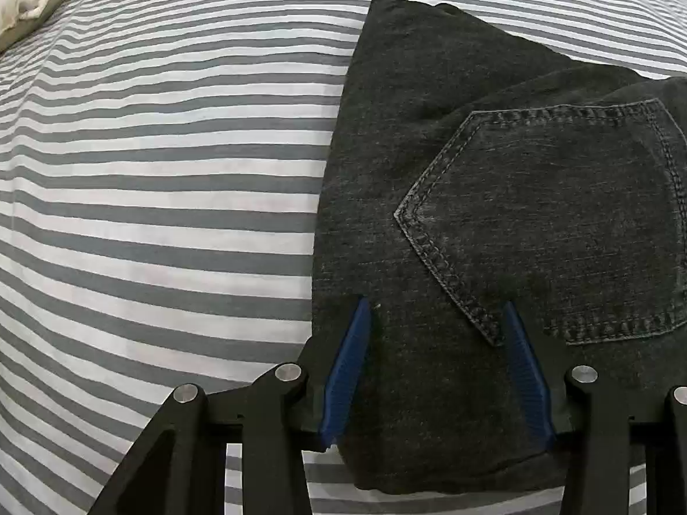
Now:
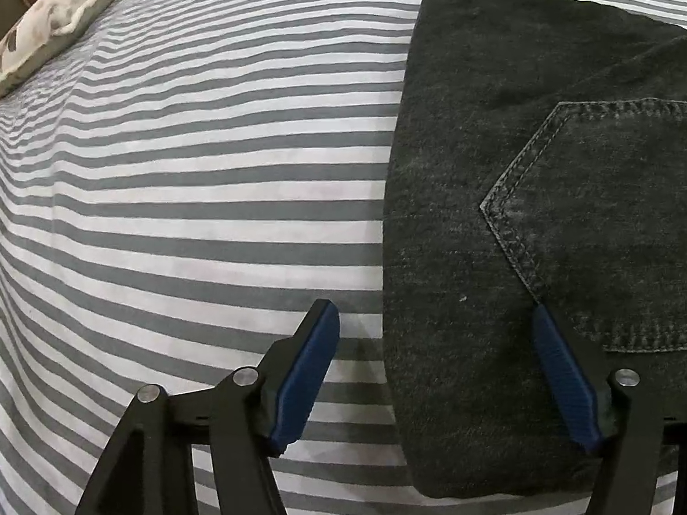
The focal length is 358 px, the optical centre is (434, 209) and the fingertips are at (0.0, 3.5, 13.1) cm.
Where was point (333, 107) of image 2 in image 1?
[283, 118]
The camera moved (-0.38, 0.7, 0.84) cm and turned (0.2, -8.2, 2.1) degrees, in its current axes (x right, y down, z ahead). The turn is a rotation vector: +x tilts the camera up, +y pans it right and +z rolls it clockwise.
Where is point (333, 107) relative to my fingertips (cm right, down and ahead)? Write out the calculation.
Same point in image 1: (283, 118)
Lens distortion: large, but it mostly cancels out here
With the camera's turn undone = (283, 118) rotated by (-0.2, 8.2, -2.1) degrees = (337, 128)
Shift in y = 128 - 107 = 21 px
Pixels from centre = 128 - 209 = -81 px
Depth = (focal length · move down - pixels from centre · move ahead) / shift = (358 · 0.7 - (-81) · 0.84) / 21 = (250.6 - (-68.04)) / 21 = 318.64 / 21 = 15.2 cm
Right of the camera ≈ -4.6 cm
Down from the camera ≈ -4.6 cm
Offset = (right, down, depth) - fingertips = (-4.6, -4.6, 15.2) - (0.0, 3.5, 13.1) = (-4.6, -8.1, 2.1) cm
Would closing now pinch that exact spot? no
